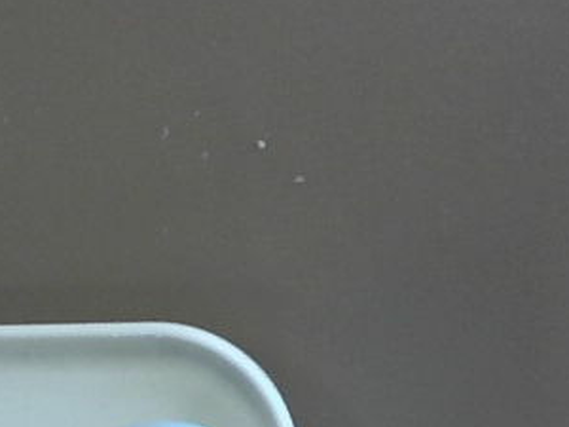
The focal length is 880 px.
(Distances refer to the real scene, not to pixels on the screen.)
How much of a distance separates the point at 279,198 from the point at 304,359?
0.135ft

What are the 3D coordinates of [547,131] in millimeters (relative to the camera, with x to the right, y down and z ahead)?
(62, -19, 211)

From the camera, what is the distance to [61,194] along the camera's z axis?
0.230 metres

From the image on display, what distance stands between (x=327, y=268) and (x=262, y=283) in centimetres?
1.7

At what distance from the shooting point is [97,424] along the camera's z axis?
229 millimetres

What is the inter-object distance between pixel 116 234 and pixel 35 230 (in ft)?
0.076

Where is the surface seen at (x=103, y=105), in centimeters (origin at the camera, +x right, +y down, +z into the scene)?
(-4.7, -2.8, 22.8)

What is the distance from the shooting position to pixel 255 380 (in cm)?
21.2

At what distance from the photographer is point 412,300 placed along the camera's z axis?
8.53 inches

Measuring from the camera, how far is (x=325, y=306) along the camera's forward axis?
22.0 centimetres

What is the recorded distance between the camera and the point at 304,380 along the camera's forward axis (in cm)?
22.1

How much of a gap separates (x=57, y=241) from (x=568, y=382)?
0.133 m

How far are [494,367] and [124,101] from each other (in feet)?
0.374

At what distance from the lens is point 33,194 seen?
0.759 ft

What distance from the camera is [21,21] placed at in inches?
9.08

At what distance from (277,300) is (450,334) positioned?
0.043m

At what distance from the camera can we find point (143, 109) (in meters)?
0.226

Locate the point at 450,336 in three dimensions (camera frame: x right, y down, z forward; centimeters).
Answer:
(4.0, 3.0, 21.5)
